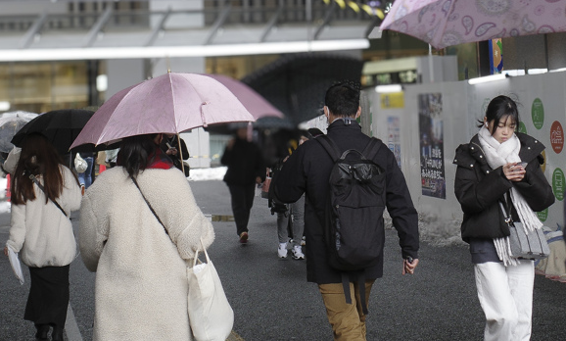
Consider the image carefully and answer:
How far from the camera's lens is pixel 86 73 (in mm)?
34246

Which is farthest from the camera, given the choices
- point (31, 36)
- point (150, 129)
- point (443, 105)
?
point (31, 36)

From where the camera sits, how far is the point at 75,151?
23.2ft

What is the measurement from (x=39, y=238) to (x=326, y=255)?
9.60ft

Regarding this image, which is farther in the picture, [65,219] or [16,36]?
[16,36]

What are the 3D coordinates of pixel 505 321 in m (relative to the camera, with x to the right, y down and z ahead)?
(1.20, 0.81, 4.86)

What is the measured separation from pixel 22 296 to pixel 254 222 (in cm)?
615

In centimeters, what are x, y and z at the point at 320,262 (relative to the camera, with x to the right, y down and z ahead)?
(20, 49, 488)

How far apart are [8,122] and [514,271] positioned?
21.4ft

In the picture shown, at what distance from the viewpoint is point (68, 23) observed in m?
31.6

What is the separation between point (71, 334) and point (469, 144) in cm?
394

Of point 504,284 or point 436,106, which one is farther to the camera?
point 436,106

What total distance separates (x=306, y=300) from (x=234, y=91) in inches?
132

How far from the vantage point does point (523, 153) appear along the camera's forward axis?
498 cm

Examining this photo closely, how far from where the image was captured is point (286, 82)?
3278 centimetres

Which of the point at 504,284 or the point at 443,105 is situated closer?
the point at 504,284

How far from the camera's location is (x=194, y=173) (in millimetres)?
26694

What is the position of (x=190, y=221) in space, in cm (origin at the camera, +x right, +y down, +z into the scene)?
(-41, 23, 415)

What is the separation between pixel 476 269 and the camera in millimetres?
5077

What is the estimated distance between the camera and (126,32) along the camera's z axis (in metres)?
31.7

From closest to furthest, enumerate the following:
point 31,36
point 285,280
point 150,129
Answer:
point 150,129, point 285,280, point 31,36

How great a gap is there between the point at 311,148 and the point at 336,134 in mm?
158

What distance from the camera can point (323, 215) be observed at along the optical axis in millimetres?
4912
